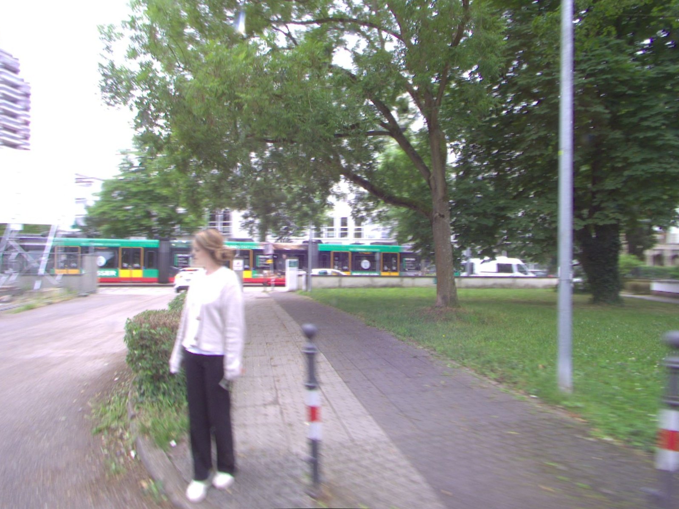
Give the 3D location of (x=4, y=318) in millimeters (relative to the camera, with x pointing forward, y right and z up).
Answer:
(11750, -9854, -1814)

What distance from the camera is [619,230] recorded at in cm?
1479

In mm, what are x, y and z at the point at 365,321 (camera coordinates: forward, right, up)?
(9732, 586, -1497)

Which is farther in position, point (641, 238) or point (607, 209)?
point (641, 238)

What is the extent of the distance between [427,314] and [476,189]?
649 centimetres

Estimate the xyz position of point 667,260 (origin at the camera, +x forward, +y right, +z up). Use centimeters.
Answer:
(6127, 4633, -85)

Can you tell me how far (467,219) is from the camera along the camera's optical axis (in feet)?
46.1

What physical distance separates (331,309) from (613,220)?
8541 millimetres

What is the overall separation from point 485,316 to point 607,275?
23.3 feet

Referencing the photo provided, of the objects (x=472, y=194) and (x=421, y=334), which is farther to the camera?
(x=472, y=194)

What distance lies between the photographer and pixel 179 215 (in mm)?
40938

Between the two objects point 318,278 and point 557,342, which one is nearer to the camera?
point 557,342

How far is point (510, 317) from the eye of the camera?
1022 centimetres

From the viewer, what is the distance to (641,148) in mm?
12276

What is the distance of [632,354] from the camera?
6.26m

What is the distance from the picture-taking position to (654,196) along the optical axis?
11866 millimetres

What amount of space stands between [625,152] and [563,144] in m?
10.3

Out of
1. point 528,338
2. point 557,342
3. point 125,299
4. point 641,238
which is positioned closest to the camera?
point 557,342

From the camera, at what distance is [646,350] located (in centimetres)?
662

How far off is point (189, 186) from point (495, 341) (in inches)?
282

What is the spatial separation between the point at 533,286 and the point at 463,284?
504cm

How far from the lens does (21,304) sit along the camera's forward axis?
1410cm

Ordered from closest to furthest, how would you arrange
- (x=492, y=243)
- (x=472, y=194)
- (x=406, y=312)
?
(x=406, y=312)
(x=472, y=194)
(x=492, y=243)
